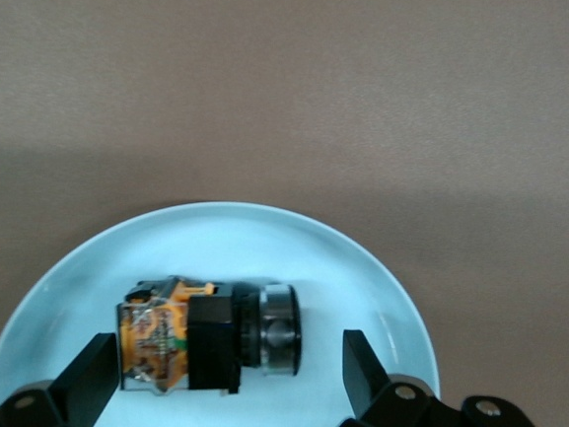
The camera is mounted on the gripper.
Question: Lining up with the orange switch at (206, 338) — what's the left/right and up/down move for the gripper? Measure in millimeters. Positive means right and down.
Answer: [-8, -12]

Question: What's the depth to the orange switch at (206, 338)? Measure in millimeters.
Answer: 138

